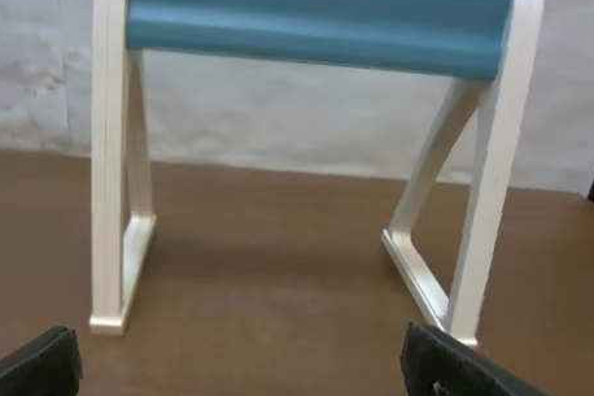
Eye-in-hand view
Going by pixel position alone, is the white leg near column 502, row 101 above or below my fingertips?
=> above
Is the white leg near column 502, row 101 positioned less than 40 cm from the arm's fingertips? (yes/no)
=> yes
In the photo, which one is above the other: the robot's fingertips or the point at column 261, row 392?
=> the robot's fingertips
